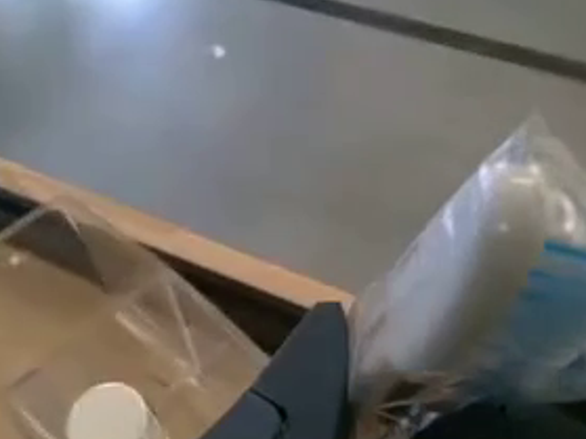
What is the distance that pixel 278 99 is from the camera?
63.64 inches

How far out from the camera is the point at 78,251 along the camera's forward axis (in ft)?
1.101

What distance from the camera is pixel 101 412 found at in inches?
7.37

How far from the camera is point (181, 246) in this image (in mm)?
324

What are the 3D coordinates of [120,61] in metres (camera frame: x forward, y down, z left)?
(1.728, -0.401, 0.436)

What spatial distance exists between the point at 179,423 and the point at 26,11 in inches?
73.62

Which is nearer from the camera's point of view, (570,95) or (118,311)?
(118,311)

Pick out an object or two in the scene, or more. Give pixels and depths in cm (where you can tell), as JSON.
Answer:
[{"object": "clear holder", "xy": [93, 305]}, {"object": "crinkled wrapper", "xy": [576, 305], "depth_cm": 7.5}]

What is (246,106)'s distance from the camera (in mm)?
1606

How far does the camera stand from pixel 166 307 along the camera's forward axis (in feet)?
1.039

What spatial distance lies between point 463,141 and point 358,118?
0.243 m

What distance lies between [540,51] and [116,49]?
1077mm

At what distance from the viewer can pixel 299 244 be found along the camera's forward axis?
4.425ft

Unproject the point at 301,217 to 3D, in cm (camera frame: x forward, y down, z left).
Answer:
(139.1, -0.5, -1.8)

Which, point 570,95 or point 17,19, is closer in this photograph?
point 570,95

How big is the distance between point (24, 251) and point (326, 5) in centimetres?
163.2

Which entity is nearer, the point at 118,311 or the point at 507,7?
the point at 118,311

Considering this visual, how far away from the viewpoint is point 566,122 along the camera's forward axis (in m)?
1.508
